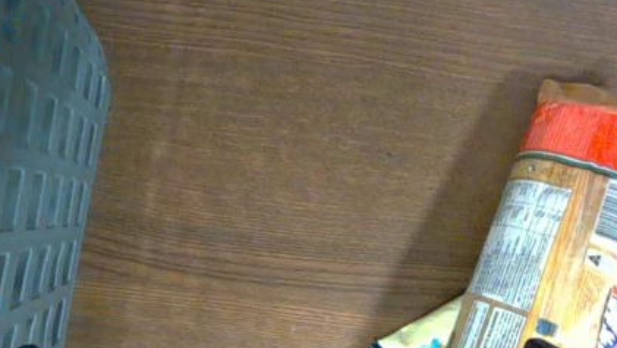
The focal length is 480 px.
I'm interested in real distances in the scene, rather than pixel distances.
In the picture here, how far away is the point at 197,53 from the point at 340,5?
0.112 metres

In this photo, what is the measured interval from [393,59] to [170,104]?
0.167 metres

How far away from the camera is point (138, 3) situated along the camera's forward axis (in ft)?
1.167

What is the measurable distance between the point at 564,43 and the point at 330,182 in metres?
0.204

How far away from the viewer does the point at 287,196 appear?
1.127ft

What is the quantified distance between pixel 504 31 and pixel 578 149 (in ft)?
0.356

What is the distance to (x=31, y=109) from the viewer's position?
0.749ft

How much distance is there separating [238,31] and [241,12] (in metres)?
0.015

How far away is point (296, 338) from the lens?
13.08 inches

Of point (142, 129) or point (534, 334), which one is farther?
point (142, 129)

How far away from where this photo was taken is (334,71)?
0.356 metres

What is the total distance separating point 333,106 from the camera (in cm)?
35.3

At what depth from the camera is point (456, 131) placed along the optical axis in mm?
355

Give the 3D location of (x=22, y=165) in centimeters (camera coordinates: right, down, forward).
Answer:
(-14.0, -0.4, 22.6)

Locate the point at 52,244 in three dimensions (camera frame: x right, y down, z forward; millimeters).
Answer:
(-156, 43, 279)

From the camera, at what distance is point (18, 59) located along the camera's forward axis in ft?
0.692

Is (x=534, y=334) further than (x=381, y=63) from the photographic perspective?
No

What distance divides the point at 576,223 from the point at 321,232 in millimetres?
161

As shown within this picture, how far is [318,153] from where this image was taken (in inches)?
13.70

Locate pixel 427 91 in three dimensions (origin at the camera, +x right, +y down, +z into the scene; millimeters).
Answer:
(86, -60, 357)
